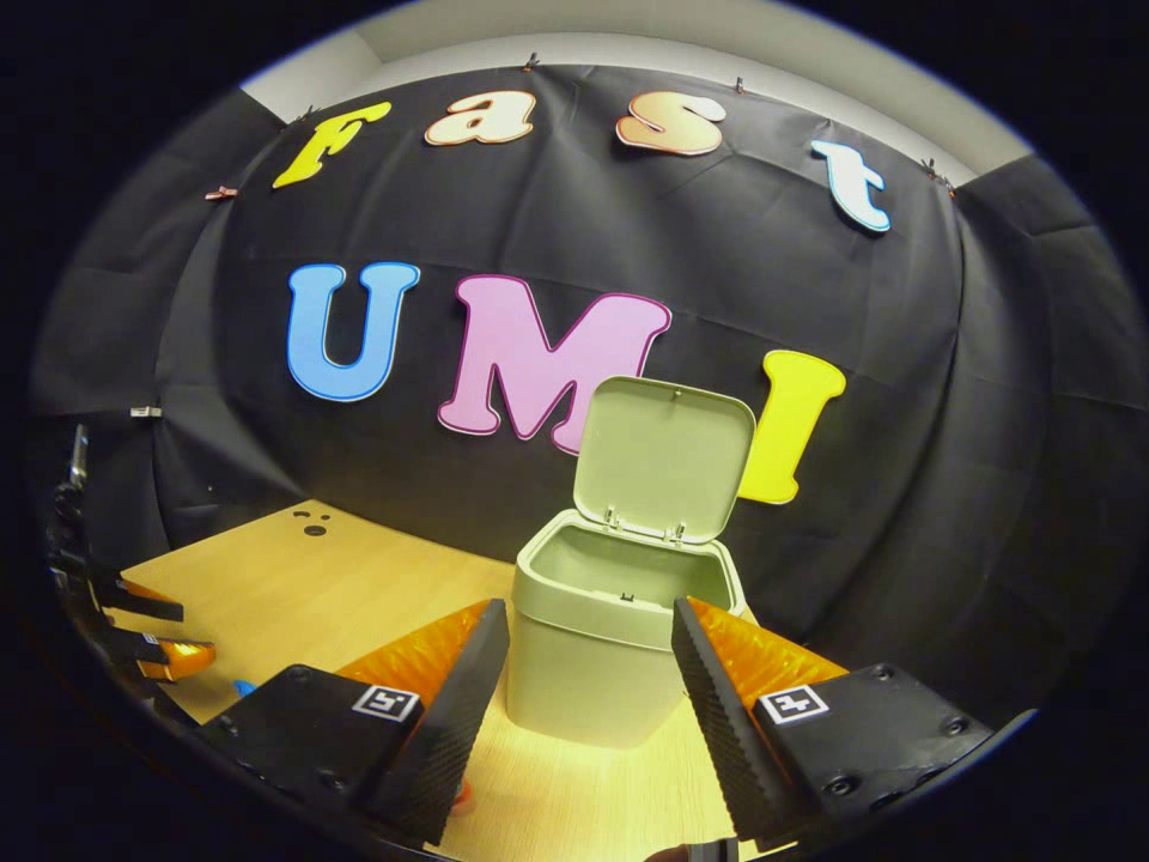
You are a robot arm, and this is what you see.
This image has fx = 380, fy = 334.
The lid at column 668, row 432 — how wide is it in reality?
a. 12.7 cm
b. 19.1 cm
b.

